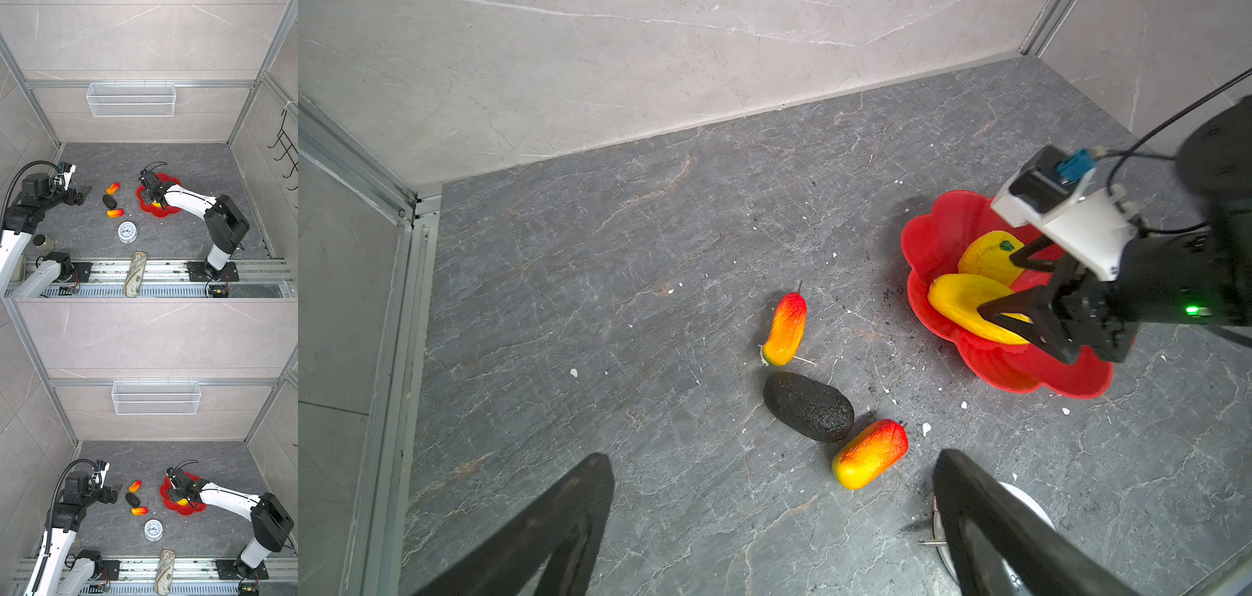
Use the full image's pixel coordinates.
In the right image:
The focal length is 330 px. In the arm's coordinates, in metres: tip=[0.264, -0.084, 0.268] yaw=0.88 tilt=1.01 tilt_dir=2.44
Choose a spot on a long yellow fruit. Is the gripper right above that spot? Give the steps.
Long yellow fruit: at (962, 303)
Going straight down, the gripper lands at: (768, 496)
Error right in the picture ≈ 0.213 m
Error up in the picture ≈ 0.166 m
Picture right, in the arm's axes = (cos(yaw), sin(yaw)) = (cos(0.88), sin(0.88)) = (0.637, 0.771)
Picture up, in the arm's axes = (-sin(yaw), cos(yaw)) = (-0.771, 0.637)
Move = error right * picture right + error up * picture up = 0.213 * (0.637, 0.771) + 0.166 * (-0.771, 0.637) = (0.008, 0.270) m
New position = tip + move = (0.264, -0.084) + (0.008, 0.270) = (0.272, 0.186) m
Length of the move = sqrt(0.008^2 + 0.270^2) = 0.270 m
Lined up (within 0.02 m)? 0.270 >= 0.02, so no
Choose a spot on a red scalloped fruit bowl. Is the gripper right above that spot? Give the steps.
Red scalloped fruit bowl: at (934, 232)
Going straight down, the gripper lands at: (768, 496)
Error right in the picture ≈ 0.227 m
Error up in the picture ≈ 0.285 m
Picture right, in the arm's axes = (cos(yaw), sin(yaw)) = (cos(0.88), sin(0.88)) = (0.637, 0.771)
Picture up, in the arm's axes = (-sin(yaw), cos(yaw)) = (-0.771, 0.637)
Move = error right * picture right + error up * picture up = 0.227 * (0.637, 0.771) + 0.285 * (-0.771, 0.637) = (-0.075, 0.357) m
New position = tip + move = (0.264, -0.084) + (-0.075, 0.357) = (0.189, 0.273) m
Length of the move = sqrt((-0.075)^2 + 0.357^2) = 0.365 m
Lined up (within 0.02 m)? 0.365 >= 0.02, so no
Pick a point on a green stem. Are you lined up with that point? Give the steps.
Green stem: at (1007, 246)
Going straight down, the gripper lands at: (768, 496)
Error right in the picture ≈ 0.268 m
Error up in the picture ≈ 0.220 m
Picture right, in the arm's axes = (cos(yaw), sin(yaw)) = (cos(0.88), sin(0.88)) = (0.637, 0.771)
Picture up, in the arm's axes = (-sin(yaw), cos(yaw)) = (-0.771, 0.637)
Move = error right * picture right + error up * picture up = 0.268 * (0.637, 0.771) + 0.220 * (-0.771, 0.637) = (0.001, 0.347) m
New position = tip + move = (0.264, -0.084) + (0.001, 0.347) = (0.265, 0.263) m
Length of the move = sqrt(0.001^2 + 0.347^2) = 0.347 m
Lined up (within 0.02 m)? 0.347 >= 0.02, so no
